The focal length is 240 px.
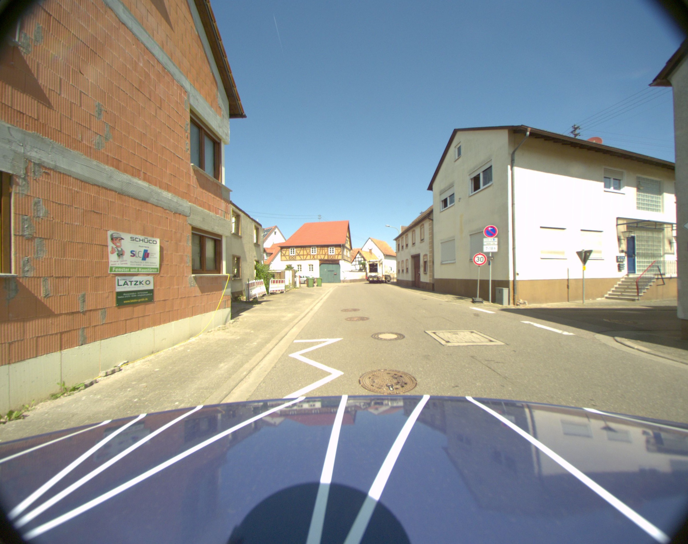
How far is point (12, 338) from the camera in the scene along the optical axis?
9.36 ft

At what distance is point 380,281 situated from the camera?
35.5 m

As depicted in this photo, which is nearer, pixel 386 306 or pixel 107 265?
pixel 107 265

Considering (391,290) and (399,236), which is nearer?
(391,290)

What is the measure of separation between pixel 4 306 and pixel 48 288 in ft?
1.47

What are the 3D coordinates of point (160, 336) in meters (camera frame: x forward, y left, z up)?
(5.01, 3.83, -1.28)

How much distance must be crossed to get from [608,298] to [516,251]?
7.12 m

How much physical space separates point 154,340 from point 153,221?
7.80 ft

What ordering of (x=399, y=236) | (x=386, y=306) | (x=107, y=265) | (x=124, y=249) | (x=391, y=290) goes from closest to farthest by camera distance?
(x=107, y=265) → (x=124, y=249) → (x=386, y=306) → (x=391, y=290) → (x=399, y=236)

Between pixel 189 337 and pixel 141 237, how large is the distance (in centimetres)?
255

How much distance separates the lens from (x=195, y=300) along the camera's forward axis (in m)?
6.11

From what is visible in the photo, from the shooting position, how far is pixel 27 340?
2.98 metres

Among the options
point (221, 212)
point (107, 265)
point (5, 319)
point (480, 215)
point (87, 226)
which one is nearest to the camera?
point (5, 319)

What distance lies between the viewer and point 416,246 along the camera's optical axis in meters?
23.4

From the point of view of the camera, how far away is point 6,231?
2.81 metres

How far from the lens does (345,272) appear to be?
3956 cm

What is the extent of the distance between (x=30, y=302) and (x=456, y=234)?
16.7 metres

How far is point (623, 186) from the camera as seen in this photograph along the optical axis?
1382cm

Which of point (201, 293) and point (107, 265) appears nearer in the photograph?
point (107, 265)

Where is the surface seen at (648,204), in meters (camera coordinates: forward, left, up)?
(14.81, -18.57, 4.30)

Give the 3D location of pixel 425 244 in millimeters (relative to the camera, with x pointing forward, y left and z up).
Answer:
(20488, -6839, 2554)

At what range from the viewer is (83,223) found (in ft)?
11.8

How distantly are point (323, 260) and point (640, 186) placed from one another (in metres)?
34.1
